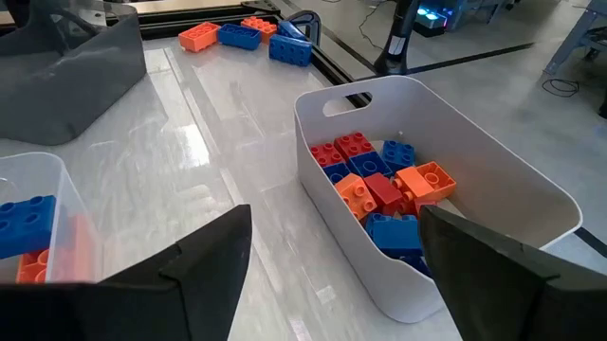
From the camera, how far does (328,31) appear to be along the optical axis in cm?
266.5

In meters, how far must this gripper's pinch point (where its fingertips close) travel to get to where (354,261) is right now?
0.14

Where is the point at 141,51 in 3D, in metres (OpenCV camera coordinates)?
(-0.212, -0.156, 0.402)

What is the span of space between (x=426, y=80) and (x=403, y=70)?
179 millimetres

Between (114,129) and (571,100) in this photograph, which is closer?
(114,129)

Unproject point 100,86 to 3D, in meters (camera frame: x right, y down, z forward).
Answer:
(-0.227, -0.093, 0.341)

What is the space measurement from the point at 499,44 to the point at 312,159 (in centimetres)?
324.7

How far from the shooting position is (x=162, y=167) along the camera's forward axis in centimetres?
31.3

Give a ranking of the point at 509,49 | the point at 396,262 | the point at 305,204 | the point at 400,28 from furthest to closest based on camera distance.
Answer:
the point at 509,49 > the point at 400,28 > the point at 305,204 > the point at 396,262

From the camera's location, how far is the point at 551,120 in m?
1.93

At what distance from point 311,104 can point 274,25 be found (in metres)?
0.30

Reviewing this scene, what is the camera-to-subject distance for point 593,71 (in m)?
2.45

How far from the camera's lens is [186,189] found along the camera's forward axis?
295 millimetres

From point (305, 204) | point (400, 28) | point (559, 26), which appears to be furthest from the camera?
point (559, 26)

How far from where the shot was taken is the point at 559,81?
2300 mm

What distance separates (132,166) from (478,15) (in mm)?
3915

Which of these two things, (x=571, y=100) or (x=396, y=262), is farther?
(x=571, y=100)

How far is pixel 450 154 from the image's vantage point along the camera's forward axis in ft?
0.94

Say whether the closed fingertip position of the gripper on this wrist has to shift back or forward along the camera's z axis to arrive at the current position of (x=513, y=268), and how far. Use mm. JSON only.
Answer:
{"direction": "back", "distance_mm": 45}

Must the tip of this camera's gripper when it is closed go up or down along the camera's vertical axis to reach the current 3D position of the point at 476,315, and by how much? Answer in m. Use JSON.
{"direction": "down", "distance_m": 0.018}

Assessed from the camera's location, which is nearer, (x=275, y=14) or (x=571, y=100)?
(x=275, y=14)

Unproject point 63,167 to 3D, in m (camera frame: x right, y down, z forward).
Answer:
(-0.154, -0.001, 0.195)

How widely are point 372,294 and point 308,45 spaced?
360 mm

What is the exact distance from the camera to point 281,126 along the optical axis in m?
0.37

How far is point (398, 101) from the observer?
0.32 m

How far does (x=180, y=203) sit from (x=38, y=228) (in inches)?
4.06

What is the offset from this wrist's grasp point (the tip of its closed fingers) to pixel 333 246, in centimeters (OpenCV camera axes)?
(1.6, 4.8, 15.3)
